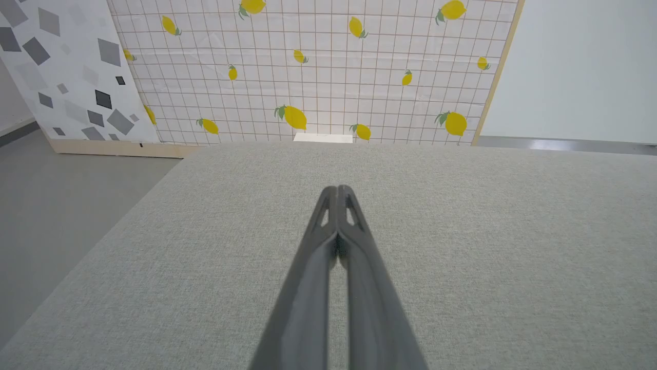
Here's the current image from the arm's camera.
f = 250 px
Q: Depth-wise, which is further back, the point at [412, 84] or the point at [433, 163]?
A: point at [412, 84]
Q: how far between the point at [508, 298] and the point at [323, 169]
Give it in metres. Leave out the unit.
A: 0.253
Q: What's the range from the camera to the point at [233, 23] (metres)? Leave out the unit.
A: 0.765
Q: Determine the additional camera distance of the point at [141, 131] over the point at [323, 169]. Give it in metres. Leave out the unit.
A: 0.630
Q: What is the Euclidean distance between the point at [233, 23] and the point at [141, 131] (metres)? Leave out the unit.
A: 0.590
